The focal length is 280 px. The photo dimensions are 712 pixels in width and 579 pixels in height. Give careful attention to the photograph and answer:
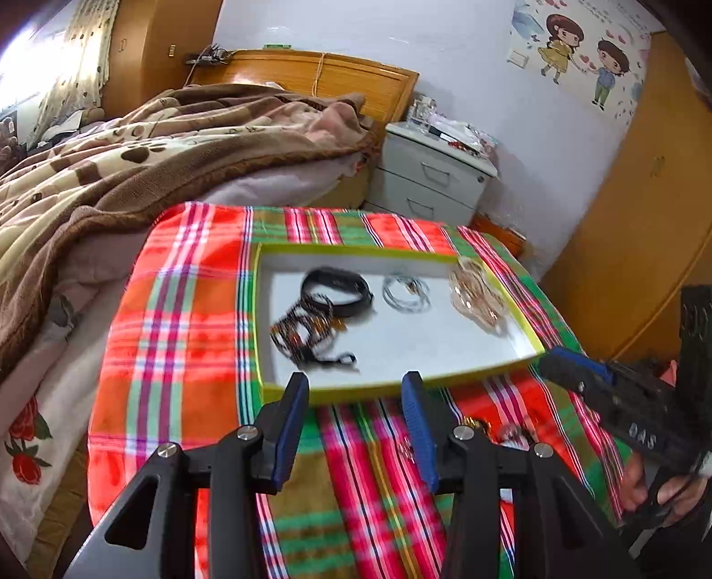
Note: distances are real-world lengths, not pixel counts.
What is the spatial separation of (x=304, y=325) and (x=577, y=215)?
1537 millimetres

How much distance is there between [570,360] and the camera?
14.4 centimetres

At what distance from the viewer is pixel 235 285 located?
24.3cm

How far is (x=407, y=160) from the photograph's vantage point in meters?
0.868

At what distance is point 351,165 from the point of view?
2.795 feet

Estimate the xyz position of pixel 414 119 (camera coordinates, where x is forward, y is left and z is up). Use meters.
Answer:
(0.830, -0.205, 0.598)

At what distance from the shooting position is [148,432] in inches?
4.94

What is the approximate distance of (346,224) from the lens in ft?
1.205

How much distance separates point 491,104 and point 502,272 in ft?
3.754

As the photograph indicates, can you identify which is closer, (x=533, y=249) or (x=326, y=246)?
(x=326, y=246)

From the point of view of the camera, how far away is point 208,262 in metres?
0.247

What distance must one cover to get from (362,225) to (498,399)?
0.901ft

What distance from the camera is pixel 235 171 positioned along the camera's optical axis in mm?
452

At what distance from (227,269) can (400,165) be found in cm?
80.5

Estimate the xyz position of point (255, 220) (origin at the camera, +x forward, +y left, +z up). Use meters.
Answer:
(0.319, 0.123, 0.086)

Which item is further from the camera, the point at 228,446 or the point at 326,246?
the point at 326,246

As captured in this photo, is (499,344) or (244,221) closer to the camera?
(499,344)

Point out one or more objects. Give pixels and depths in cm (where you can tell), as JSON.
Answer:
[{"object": "dark bead bracelet", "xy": [308, 334]}, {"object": "brown blanket", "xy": [132, 168]}, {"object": "black band", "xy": [338, 291]}, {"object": "white nightstand", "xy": [431, 173], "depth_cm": 86.8}, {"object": "plaid cloth", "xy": [177, 358], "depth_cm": 17.3}, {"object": "wooden wardrobe", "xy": [652, 223]}]
